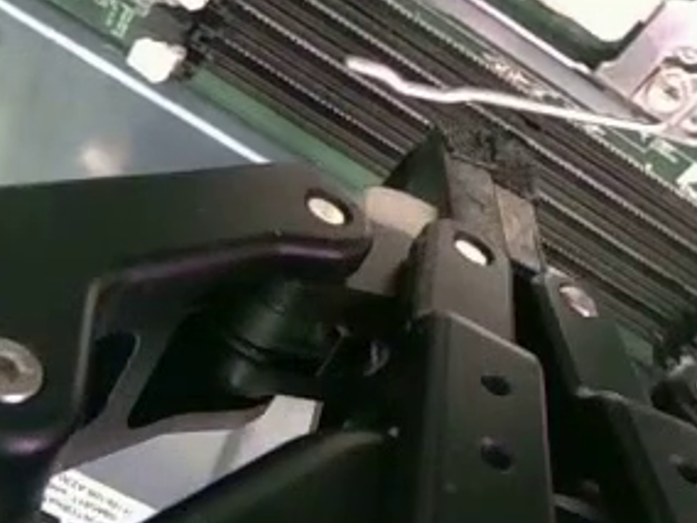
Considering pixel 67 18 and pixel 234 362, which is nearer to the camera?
pixel 234 362

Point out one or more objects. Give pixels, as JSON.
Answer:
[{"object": "thin wire lever", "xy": [526, 106]}]

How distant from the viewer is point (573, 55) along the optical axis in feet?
0.65

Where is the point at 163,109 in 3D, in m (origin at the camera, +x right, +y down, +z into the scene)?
(-0.042, -0.035, 0.226)

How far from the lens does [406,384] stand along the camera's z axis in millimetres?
93

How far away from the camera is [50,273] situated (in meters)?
0.08

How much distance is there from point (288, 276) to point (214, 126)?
0.434 feet

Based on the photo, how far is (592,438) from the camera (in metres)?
0.10

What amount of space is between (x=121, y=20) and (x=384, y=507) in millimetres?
173

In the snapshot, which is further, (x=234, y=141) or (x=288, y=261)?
(x=234, y=141)

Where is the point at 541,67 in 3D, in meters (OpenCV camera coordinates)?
(0.041, -0.041, 0.205)

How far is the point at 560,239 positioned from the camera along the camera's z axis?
23.1 cm

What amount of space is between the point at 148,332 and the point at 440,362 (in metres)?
0.03

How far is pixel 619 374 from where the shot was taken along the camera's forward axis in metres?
0.11

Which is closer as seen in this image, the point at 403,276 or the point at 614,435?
the point at 614,435

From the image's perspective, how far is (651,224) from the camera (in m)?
0.22

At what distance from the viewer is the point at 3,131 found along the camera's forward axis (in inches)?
7.84

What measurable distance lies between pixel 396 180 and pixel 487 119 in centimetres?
6.6
